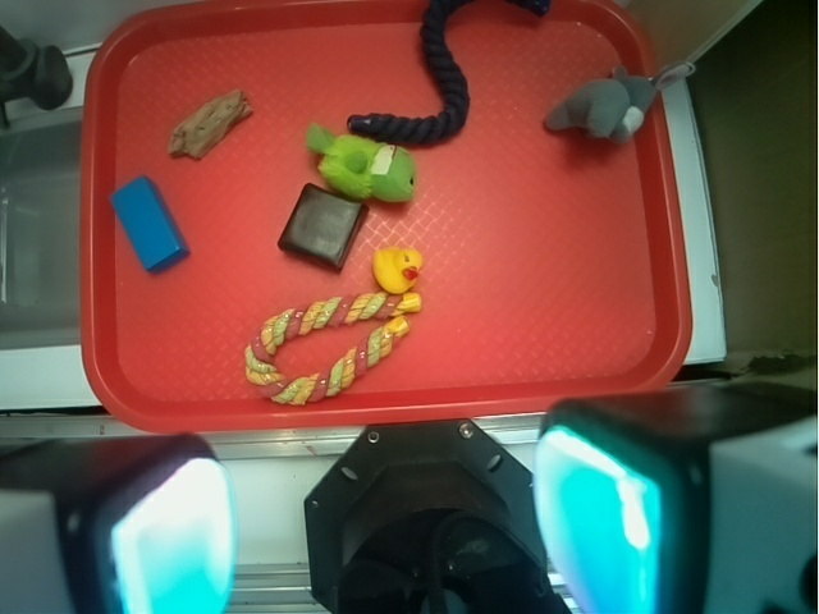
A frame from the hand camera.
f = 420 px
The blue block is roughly 3.3 cm across.
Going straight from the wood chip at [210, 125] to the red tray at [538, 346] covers 27.3 cm.
